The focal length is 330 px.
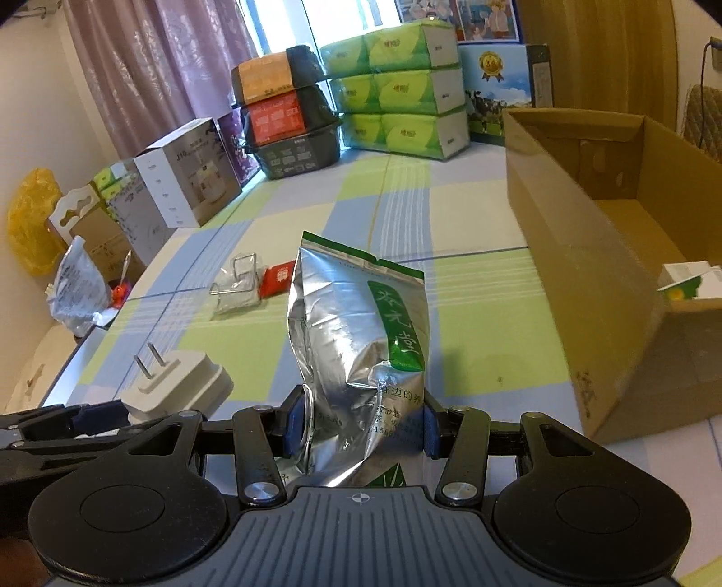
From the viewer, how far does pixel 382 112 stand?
555 millimetres

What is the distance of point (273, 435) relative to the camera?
0.092m

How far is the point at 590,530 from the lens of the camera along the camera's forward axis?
1.54 inches

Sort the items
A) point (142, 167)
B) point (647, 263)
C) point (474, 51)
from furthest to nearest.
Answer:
1. point (142, 167)
2. point (474, 51)
3. point (647, 263)

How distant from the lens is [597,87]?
1.661 ft

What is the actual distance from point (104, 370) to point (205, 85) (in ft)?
4.995

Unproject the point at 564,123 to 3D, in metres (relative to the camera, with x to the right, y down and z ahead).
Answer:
(0.248, -0.227, 0.306)

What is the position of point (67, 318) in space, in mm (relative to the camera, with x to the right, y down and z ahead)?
(-1016, 21, 861)

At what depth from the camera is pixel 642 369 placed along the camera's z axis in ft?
0.378

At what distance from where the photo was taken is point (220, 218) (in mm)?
596

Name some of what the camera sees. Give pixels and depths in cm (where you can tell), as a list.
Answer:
- small green-and-white carton (688,282)
- green label (397,325): 13.3 cm
- open cardboard box (582,253): 17.7 cm

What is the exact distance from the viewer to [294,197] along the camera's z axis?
0.574 metres

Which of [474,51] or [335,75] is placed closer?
[474,51]

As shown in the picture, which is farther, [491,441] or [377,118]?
[377,118]

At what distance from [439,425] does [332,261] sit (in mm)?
90

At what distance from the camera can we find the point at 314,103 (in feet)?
1.816

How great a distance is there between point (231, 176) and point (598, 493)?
72.9cm

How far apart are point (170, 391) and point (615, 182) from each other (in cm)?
53.3
